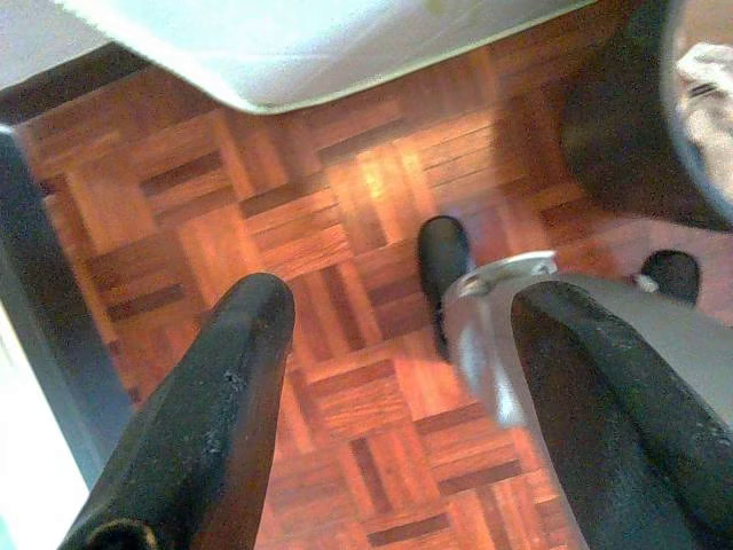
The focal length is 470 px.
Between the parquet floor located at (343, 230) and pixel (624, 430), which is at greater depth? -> The parquet floor located at (343, 230) lies farther out.
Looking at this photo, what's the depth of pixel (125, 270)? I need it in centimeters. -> 66.9 cm from the camera.
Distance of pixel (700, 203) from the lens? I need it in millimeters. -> It's roughly 327 mm from the lens.
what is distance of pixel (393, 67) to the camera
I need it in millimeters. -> About 550 mm from the camera.
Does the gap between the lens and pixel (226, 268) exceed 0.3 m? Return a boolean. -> true
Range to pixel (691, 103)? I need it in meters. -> Roughly 0.408 m from the viewpoint.
